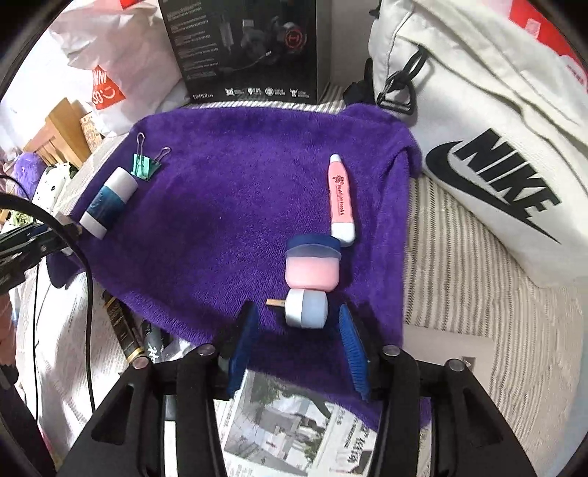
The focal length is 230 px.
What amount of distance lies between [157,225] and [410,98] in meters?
0.245

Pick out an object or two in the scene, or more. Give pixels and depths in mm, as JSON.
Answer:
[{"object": "pink pen", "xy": [342, 200], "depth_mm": 163}, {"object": "pink jar", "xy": [312, 266], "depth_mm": 136}]

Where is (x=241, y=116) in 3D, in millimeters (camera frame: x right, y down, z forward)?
(-60, -140, 202)

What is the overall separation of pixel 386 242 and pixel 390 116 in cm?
12.1

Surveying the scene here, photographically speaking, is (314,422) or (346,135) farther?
(346,135)

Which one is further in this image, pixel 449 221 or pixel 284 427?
pixel 449 221

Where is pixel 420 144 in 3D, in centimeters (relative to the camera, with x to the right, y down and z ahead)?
(10.6, -9.2, 16.0)

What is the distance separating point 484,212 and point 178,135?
1.126ft

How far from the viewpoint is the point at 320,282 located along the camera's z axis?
132mm

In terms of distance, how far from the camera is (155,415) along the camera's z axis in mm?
46

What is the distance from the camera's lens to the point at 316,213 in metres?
0.173

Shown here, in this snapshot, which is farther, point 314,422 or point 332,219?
point 332,219

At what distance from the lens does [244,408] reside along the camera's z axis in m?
0.119

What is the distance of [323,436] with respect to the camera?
10.8cm

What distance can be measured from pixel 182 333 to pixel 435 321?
0.544 feet

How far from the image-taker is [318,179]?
18.8cm

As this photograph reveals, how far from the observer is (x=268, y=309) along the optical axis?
0.470ft

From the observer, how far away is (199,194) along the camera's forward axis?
19.0cm
